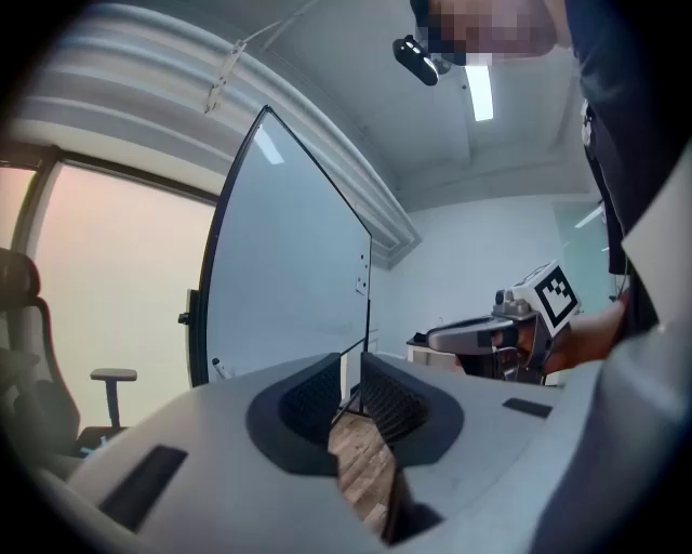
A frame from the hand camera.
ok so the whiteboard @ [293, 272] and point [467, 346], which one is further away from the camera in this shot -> whiteboard @ [293, 272]
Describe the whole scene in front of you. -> You are in an indoor room with pale walls, large ducts or pipes along the ceiling and a lit ceiling light. A framed whiteboard stands in the middle, with an office chair to the left by a bright, covered window. On the right, a person in dark clothing is holding a device that has a black-and-white patterned marker cube on it.
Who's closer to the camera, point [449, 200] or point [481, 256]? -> point [481, 256]
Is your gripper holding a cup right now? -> No, it isn't.
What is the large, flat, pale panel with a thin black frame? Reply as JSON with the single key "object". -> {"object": "whiteboard"}
